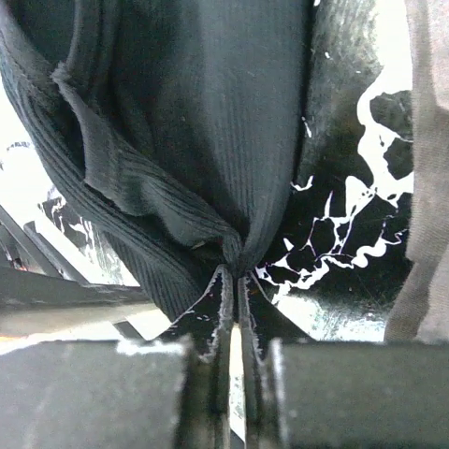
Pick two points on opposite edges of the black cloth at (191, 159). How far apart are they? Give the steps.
Actual span ~ 7.7 cm
Edge pixels: (41, 159), (294, 159)
Apparent span = 294 - 41 = 253 px
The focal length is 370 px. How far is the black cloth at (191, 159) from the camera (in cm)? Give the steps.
Distance from the camera = focal length * actual span / apparent span = 370 * 7.7 / 253 = 11.3 cm
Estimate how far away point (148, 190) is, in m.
0.121
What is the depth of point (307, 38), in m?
0.097
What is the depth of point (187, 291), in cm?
13.9
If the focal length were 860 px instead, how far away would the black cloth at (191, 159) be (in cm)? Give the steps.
Distance from the camera = focal length * actual span / apparent span = 860 * 7.7 / 253 = 26.2 cm
